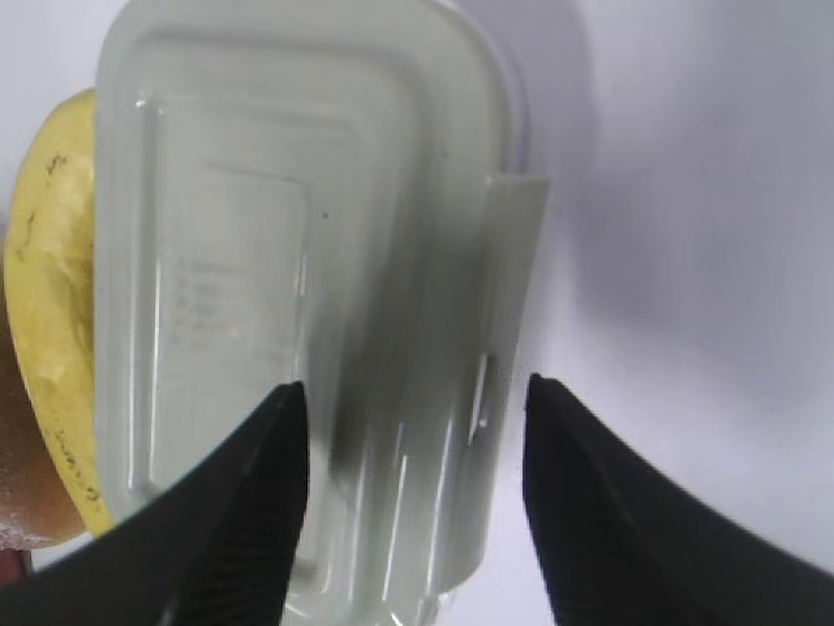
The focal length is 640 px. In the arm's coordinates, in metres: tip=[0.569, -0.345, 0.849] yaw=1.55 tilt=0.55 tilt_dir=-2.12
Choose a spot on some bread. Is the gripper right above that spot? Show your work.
Bread: pixel (39, 515)
Spot straight below the gripper: (414, 423)
Error right in the picture ≈ -0.159 m
Error up in the picture ≈ -0.069 m
Picture right, in the arm's axes = (cos(yaw), sin(yaw)) = (cos(1.55), sin(1.55)) = (0.021, 1.000)
Picture up, in the arm's axes = (-sin(yaw), cos(yaw)) = (-1.000, 0.021)
Move = error right · picture right + error up · picture up = -0.159 · (0.021, 1.000) + (-0.069) · (-1.000, 0.021) = (0.066, -0.160) m
Target = tip + move = (0.569, -0.345) + (0.066, -0.160) = (0.635, -0.505) m
Distance to move = √(0.066² + (-0.160)²) = 0.173 m
Lined up (within 0.02 m)? 0.173 ≥ 0.02, so no
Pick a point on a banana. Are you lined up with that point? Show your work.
Banana: pixel (47, 253)
Spot straight below the gripper: (414, 423)
Error right in the picture ≈ -0.143 m
Error up in the picture ≈ 0.023 m
Picture right, in the arm's axes = (cos(yaw), sin(yaw)) = (cos(1.55), sin(1.55)) = (0.021, 1.000)
Picture up, in the arm's axes = (-sin(yaw), cos(yaw)) = (-1.000, 0.021)
Move = error right · picture right + error up · picture up = -0.143 · (0.021, 1.000) + 0.023 · (-1.000, 0.021) = (-0.026, -0.143) m
Target = tip + move = (0.569, -0.345) + (-0.026, -0.143) = (0.543, -0.488) m
Distance to move = √((-0.026)² + (-0.143)²) = 0.145 m
Lined up (within 0.02 m)? 0.145 ≥ 0.02, so no
